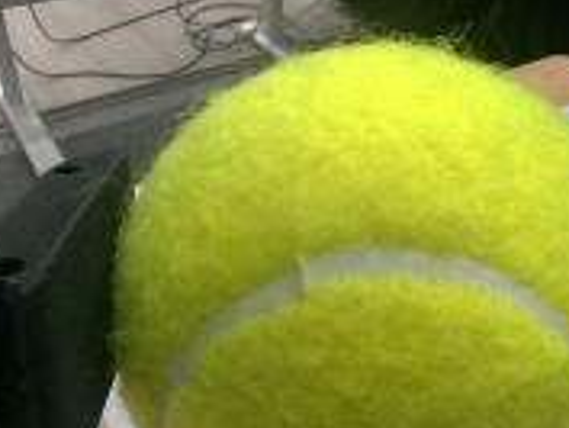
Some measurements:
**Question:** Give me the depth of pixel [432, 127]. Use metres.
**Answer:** The depth is 0.078 m.

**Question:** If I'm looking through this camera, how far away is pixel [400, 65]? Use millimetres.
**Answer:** I'd estimate 86 mm.

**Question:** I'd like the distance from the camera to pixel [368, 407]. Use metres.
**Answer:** Looks like 0.072 m.

